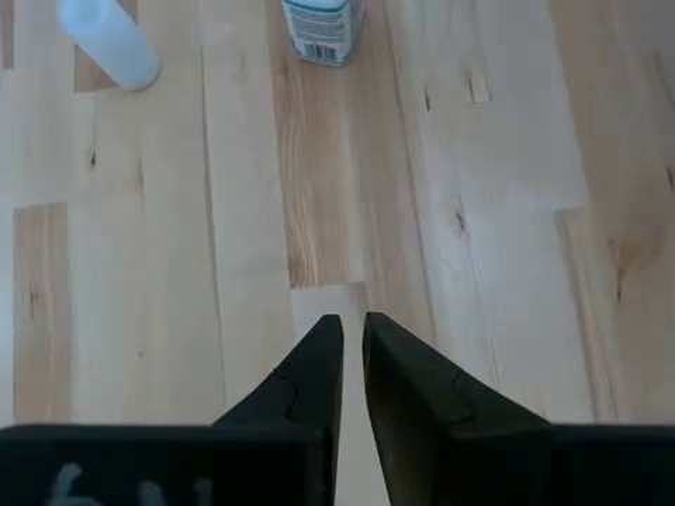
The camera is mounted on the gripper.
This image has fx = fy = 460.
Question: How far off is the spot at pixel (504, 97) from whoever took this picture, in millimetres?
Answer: roughly 275 millimetres

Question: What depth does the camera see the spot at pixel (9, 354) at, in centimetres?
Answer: roughly 26.4 centimetres

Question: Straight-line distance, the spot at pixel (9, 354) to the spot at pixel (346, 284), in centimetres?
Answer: roughly 21.1 centimetres

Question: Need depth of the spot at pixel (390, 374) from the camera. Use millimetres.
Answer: roughly 83 millimetres

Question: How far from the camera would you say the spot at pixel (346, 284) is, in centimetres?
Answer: roughly 26.2 centimetres

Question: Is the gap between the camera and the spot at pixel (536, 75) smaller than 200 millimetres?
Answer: no

